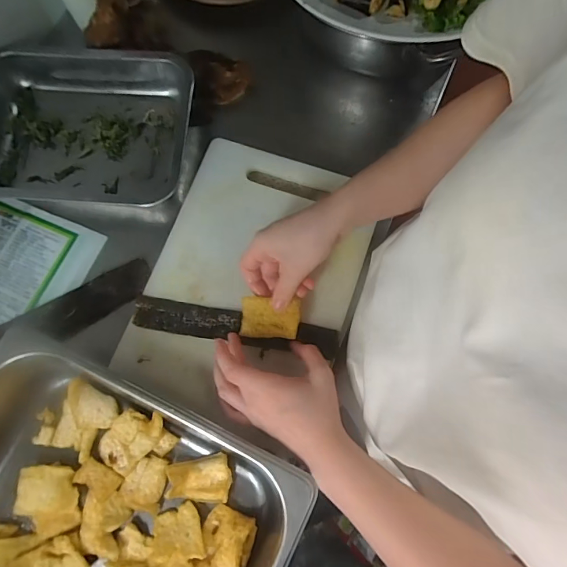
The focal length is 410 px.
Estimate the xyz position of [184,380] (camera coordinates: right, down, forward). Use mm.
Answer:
(-102, 99, 420)

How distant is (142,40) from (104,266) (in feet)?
0.957

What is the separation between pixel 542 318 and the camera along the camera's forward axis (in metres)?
0.189

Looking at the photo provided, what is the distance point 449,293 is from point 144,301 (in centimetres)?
31.8

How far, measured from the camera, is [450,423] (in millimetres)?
243

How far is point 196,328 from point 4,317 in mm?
218

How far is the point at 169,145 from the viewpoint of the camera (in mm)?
514

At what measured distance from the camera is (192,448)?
1.359ft

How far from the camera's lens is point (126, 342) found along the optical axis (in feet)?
1.401

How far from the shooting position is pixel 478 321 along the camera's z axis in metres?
0.222

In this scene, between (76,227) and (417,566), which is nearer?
(417,566)

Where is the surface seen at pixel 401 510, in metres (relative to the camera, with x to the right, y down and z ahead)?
(0.091, 0.175, 0.314)

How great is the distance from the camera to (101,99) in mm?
523

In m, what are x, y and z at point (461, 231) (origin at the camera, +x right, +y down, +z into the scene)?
(0.094, -0.027, 0.218)

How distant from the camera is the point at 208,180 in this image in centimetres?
48.1

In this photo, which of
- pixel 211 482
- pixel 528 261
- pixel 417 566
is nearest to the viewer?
pixel 528 261

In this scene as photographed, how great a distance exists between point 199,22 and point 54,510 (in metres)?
0.607

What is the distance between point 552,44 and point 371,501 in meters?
0.337

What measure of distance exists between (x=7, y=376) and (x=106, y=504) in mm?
153

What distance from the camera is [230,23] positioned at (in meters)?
0.568

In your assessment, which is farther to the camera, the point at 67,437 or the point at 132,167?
the point at 132,167

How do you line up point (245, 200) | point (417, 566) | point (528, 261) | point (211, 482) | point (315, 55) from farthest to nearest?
point (315, 55) → point (245, 200) → point (211, 482) → point (417, 566) → point (528, 261)

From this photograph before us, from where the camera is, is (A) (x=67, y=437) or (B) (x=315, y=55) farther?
(B) (x=315, y=55)
